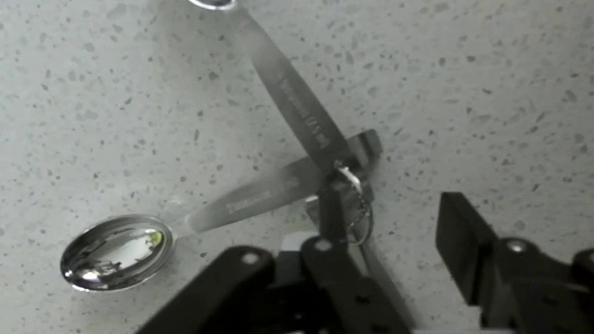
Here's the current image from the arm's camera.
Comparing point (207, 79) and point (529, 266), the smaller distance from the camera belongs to point (529, 266).
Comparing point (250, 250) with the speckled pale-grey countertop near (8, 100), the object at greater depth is the speckled pale-grey countertop near (8, 100).
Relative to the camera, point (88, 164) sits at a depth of 0.205 metres.
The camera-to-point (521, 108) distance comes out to 0.181 metres.
